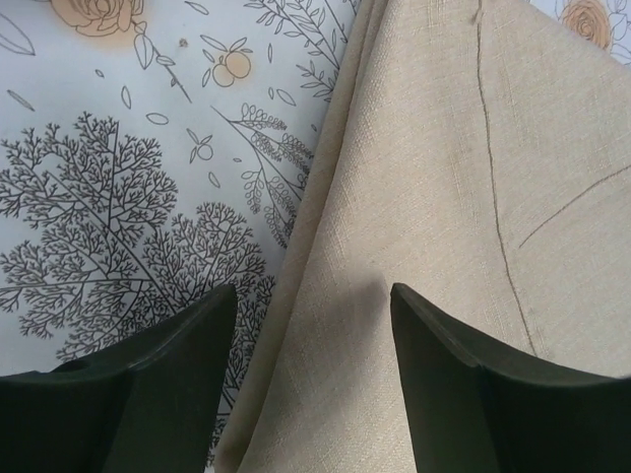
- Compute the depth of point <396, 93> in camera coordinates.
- 145 mm
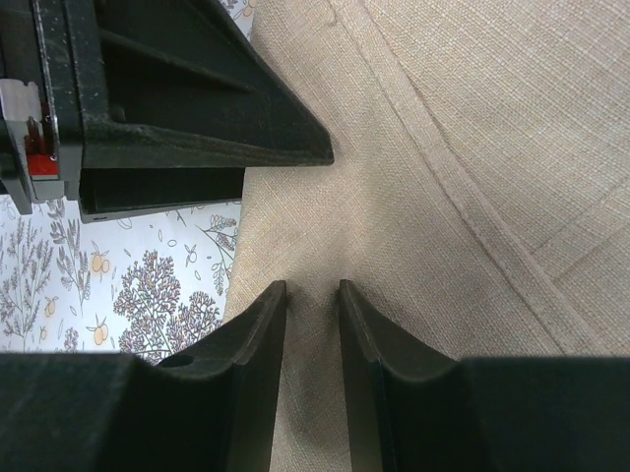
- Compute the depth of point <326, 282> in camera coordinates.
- 145 mm
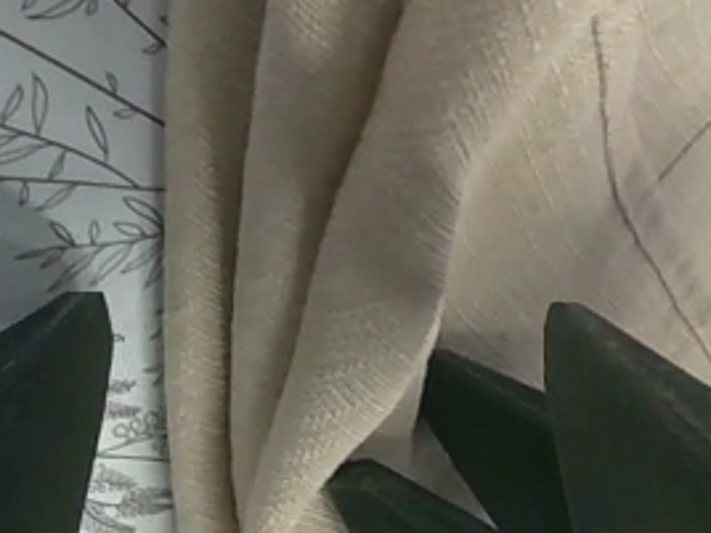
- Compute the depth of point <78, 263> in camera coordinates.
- 148 mm
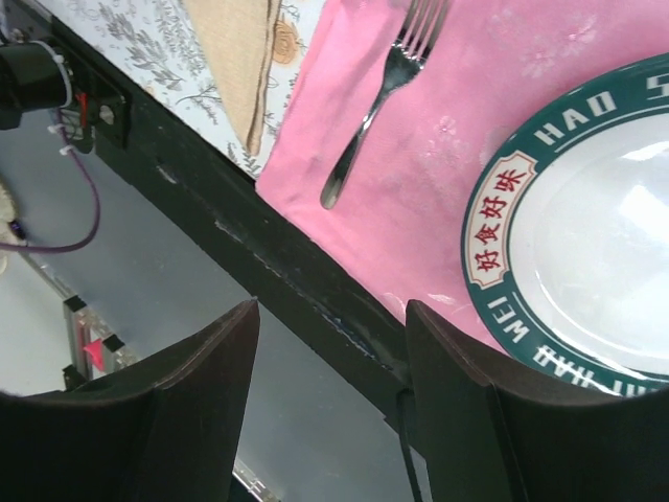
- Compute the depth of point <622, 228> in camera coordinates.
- 215 mm
